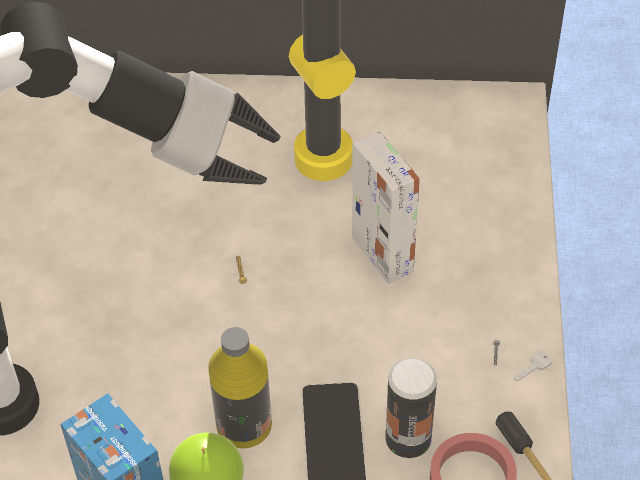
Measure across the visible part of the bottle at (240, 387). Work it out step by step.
Actual size ≈ 6.4 cm
Edge pixels: (211, 391), (268, 384)
Size in the image = √((268 - 211)² + (391 - 384)²) = 57 px
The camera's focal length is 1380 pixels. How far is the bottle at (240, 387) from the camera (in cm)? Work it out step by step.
Depth = focal length · actual size / size in the image = 1380 · 6.4 / 57 = 154.9 cm
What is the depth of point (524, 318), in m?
1.705
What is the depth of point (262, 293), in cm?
173.5
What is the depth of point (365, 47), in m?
1.926
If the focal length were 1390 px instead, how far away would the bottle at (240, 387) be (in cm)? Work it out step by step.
Depth = focal length · actual size / size in the image = 1390 · 6.4 / 57 = 156.1 cm
